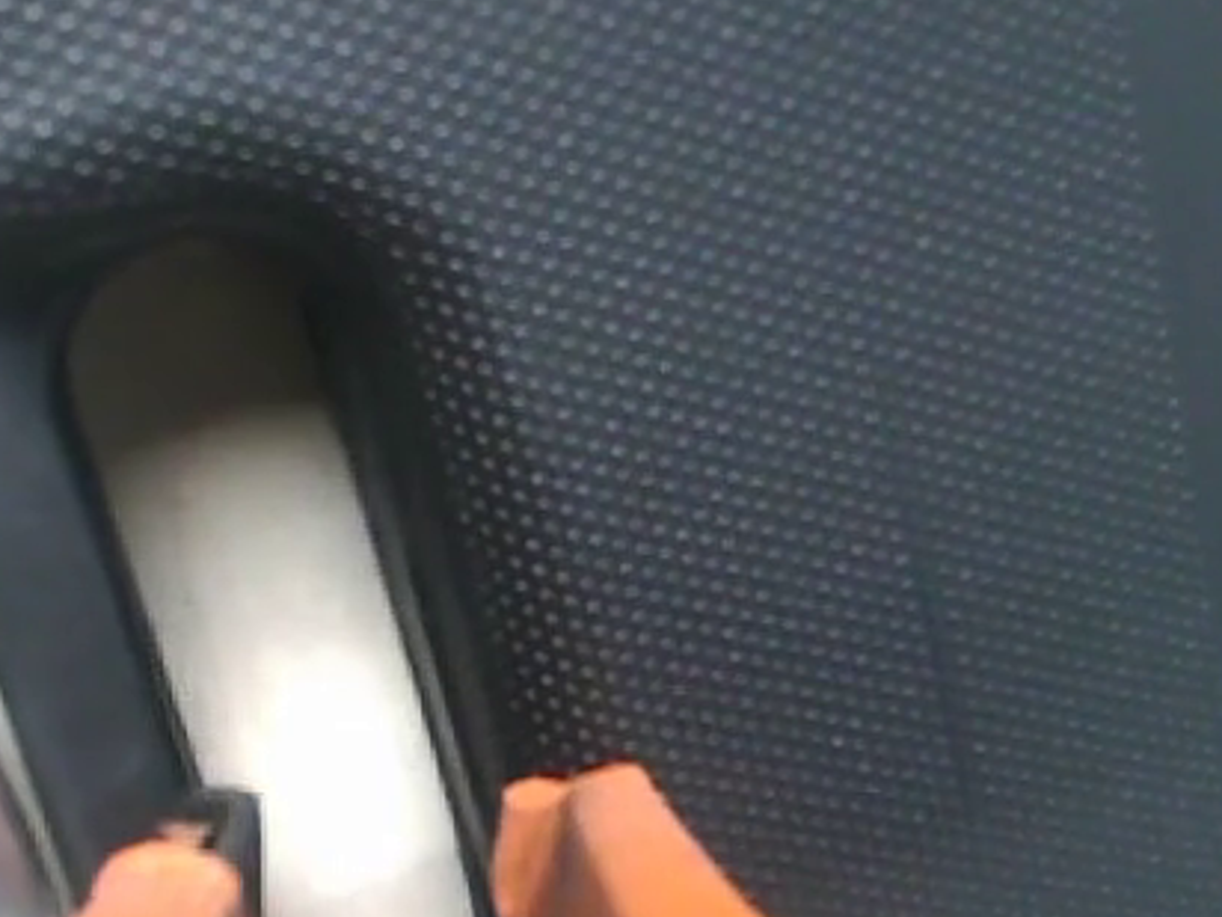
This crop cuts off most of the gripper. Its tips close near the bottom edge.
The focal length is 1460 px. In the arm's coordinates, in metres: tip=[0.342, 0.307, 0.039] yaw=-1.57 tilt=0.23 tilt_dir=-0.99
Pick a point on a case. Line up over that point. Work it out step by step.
Case: at (817, 298)
Where the gripper would land: (329, 673)
Error right in the picture ≈ 0.037 m
Error up in the picture ≈ 0.048 m
Picture right, in the arm's axes = (cos(yaw), sin(yaw)) = (cos(-1.57), sin(-1.57)) = (0.001, -1.000)
Picture up, in the arm's axes = (-sin(yaw), cos(yaw)) = (1.000, 0.001)
Move = error right × picture right + error up × picture up = 0.037 × (0.001, -1.000) + 0.048 × (1.000, 0.001) = (0.048, -0.037) m
Goal = tip + move = (0.342, 0.307) + (0.048, -0.037) = (0.390, 0.270) m
Length of the move = √(0.048² + (-0.037)²) = 0.061 m
Lined up already (within 0.02 m)? 0.061 ≥ 0.02, so no
